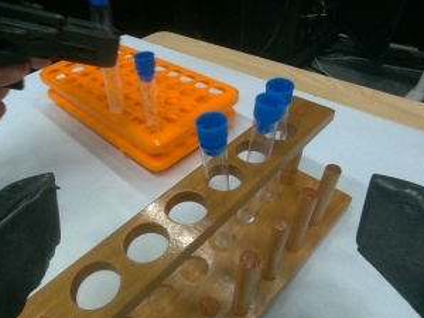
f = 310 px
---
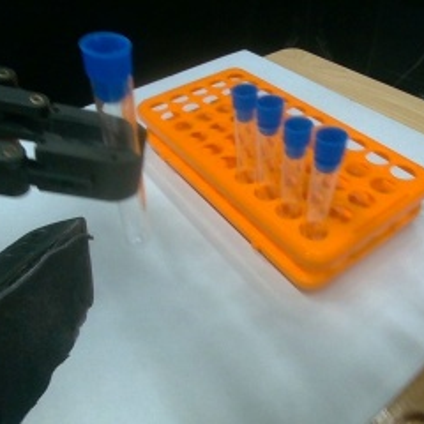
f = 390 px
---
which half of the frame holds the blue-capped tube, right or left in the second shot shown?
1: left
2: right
2
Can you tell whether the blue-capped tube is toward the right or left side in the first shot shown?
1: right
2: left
2
